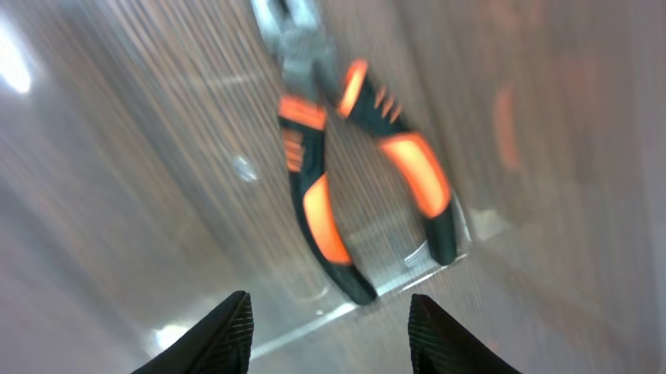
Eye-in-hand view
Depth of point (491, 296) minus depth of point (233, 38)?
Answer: It's 6.0 cm farther away.
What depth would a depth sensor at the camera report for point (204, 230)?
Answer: Estimated at 14.6 cm.
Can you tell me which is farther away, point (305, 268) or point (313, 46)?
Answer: Point (305, 268), I'd say.
